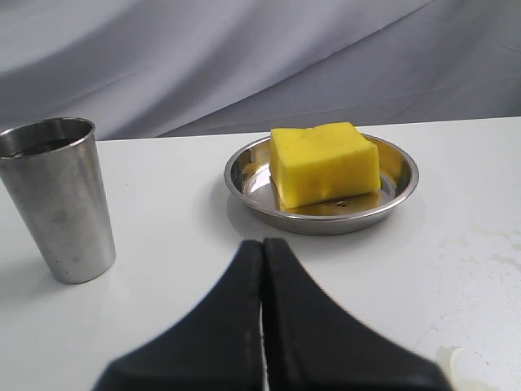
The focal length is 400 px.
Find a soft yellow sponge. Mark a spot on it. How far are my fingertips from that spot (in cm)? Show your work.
Where the fingertips would meet: at (264, 284), depth ≈ 12.0 cm
Soft yellow sponge: at (326, 162), depth ≈ 44.8 cm
Forward = object depth - fingertip depth = 44.8 - 12.0 = 32.8 cm
Right of the fingertips ≈ 7.4 cm
Down from the fingertips ≈ -4.9 cm
Total distance = √(forward² + right² + down²) = √(32.8² + 7.4² + (-4.9)²) = 34.0 cm
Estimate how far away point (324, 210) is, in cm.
46.5
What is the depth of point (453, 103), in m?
1.13
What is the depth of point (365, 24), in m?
1.01
